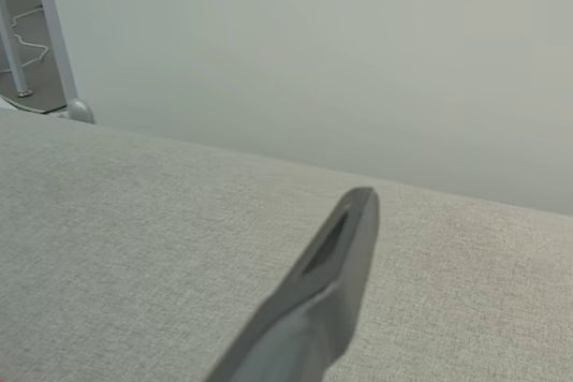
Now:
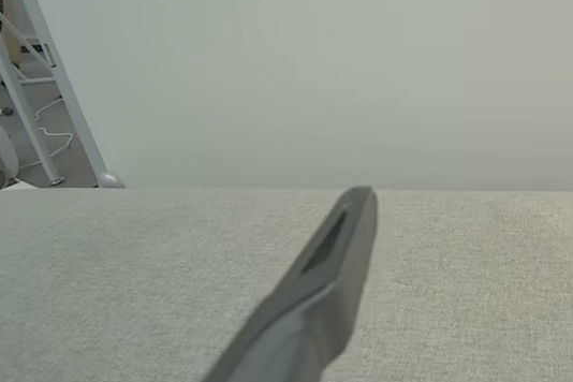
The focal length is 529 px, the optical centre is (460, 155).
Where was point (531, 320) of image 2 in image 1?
[460, 329]
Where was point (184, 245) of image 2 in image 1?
[144, 197]
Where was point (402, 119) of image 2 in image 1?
[380, 104]
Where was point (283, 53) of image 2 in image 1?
[275, 17]
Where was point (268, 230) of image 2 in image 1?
[229, 196]
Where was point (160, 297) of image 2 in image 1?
[113, 246]
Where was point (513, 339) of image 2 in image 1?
[439, 345]
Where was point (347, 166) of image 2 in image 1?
[318, 139]
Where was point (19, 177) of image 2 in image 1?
out of view
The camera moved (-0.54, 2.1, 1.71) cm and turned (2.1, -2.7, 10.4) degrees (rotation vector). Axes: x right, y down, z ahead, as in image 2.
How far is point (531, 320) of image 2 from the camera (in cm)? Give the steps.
In image 1: (460, 329)
Lens distortion: small
Without the rotation = (460, 329) rotated by (-2.1, 2.7, -10.4) degrees = (519, 346)
Parallax in y = 346 - 320 = 26 px
Pixels from centre = 346 - 155 = 191 px
Depth = (focal length * move down - pixels from centre * move ahead) / parallax = (529 * 2.1 - 191 * 1.71) / 26 = (1110.9 - 326.61) / 26 = 784.29 / 26 = 30.2 cm
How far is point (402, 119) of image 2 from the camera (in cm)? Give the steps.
In image 1: (380, 104)
Lens distortion: small
Without the rotation = (380, 104) rotated by (-2.1, 2.7, -10.4) degrees = (399, 137)
Parallax in y = 137 - 119 = 18 px
Pixels from centre = 137 - 155 = -18 px
Depth = (focal length * move down - pixels from centre * move ahead) / parallax = (529 * 2.1 - (-18) * 1.71) / 18 = (1110.9 - (-30.78)) / 18 = 1141.68 / 18 = 63.4 cm
